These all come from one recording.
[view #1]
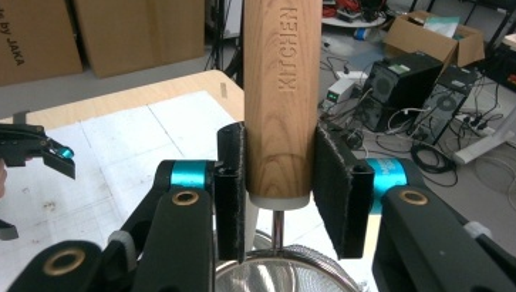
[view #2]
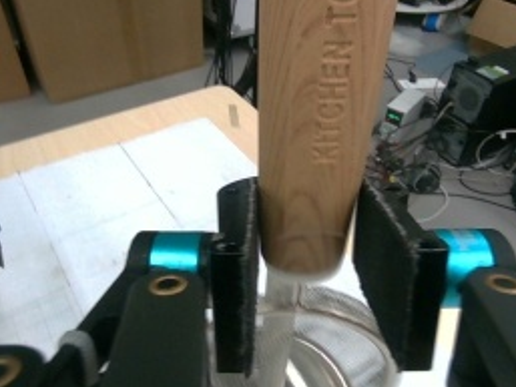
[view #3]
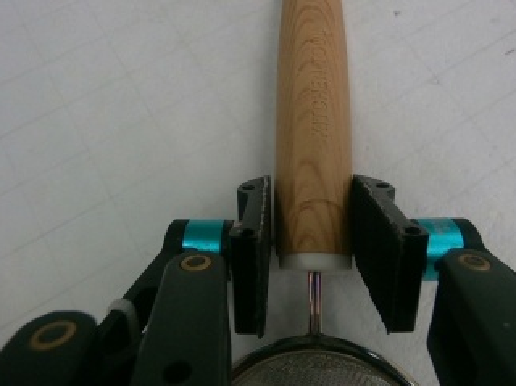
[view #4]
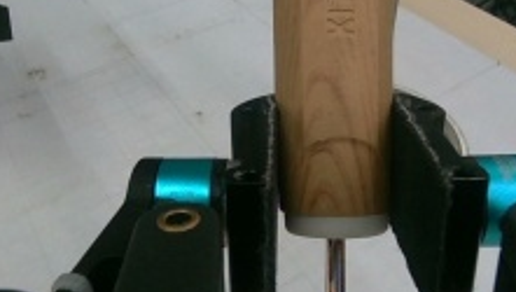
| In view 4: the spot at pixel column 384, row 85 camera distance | 0.09 m |
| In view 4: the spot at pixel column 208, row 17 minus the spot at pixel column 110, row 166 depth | 0.14 m |
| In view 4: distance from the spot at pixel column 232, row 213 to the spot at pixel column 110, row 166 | 0.30 m |
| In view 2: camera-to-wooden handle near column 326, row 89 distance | 0.08 m |
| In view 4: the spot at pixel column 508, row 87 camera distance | 0.40 m |
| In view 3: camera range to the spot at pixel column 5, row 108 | 0.13 m |
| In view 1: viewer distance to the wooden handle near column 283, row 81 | 0.09 m |
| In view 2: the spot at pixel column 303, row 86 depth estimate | 0.08 m |
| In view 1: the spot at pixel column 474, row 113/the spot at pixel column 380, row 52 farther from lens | The spot at pixel column 380, row 52 |
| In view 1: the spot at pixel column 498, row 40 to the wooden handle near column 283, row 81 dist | 3.16 m |
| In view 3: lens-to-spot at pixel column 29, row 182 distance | 0.13 m |
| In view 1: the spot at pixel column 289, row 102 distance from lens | 0.09 m |
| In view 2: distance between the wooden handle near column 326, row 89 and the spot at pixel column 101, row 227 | 0.44 m |
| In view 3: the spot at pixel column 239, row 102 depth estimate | 0.13 m |
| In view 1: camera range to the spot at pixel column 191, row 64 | 2.10 m |
